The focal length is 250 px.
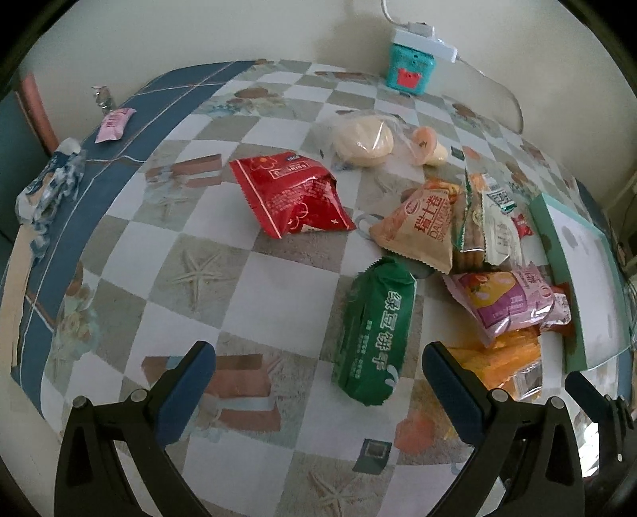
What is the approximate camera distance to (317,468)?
11.6 centimetres

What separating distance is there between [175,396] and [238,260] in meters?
0.12

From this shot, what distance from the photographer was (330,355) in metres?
0.15

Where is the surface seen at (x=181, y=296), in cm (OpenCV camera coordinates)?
(-9.8, 1.7, 15.7)

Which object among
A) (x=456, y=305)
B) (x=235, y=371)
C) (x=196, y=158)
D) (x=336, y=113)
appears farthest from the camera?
(x=336, y=113)

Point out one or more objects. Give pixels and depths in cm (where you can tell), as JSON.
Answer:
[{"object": "green packet", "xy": [374, 330], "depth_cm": 11.4}, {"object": "red packet", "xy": [291, 195], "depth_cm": 14.6}, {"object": "checkered counter", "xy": [247, 294], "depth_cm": 16.2}, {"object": "small pink sachet", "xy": [114, 124]}]

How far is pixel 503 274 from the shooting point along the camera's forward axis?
140 millimetres

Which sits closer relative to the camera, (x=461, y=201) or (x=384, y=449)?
(x=384, y=449)

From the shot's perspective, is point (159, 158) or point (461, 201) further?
point (159, 158)

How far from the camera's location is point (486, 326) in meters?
0.13

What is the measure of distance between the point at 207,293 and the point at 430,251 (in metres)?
0.16

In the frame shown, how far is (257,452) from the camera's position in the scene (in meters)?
0.12

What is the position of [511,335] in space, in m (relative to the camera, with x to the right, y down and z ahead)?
(0.140, 0.045, 0.131)

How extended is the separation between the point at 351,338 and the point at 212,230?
135 millimetres

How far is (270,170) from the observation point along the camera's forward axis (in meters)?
0.15

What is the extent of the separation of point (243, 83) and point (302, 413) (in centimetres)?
45.6

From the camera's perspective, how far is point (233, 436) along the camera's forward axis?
0.12m

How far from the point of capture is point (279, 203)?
0.14 m
